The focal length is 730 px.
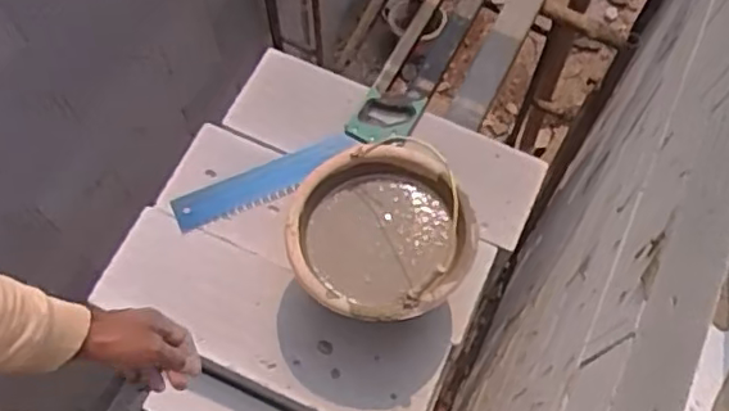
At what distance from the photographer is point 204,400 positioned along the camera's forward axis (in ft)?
4.415

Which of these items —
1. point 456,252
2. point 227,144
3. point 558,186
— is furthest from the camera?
point 558,186

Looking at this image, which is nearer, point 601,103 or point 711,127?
point 711,127

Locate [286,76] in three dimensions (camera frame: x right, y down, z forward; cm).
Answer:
(-16.1, -26.7, 150.8)

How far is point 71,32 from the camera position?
2.032 meters

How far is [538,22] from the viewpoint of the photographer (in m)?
2.165

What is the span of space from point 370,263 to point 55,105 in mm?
1290

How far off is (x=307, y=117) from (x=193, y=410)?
610 millimetres

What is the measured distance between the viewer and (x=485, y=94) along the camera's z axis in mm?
2085

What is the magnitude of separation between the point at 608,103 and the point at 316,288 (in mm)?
1551

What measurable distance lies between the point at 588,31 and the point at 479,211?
3.278 ft

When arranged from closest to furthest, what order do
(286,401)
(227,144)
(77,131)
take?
1. (286,401)
2. (227,144)
3. (77,131)

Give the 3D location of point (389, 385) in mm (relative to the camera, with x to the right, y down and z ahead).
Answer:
(43, 312, 1261)

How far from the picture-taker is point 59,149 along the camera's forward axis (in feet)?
6.913

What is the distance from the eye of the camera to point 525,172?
139.6 centimetres

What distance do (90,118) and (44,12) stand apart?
41.3 cm

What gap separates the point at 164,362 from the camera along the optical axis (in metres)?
0.700

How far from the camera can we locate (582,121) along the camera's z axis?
8.259 ft

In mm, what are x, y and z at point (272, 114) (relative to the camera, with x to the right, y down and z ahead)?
(-188, -185, 1491)

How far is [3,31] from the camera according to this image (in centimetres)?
178.8

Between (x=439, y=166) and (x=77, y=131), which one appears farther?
(x=77, y=131)

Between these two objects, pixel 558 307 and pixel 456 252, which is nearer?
pixel 456 252

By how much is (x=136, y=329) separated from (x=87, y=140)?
67.36 inches
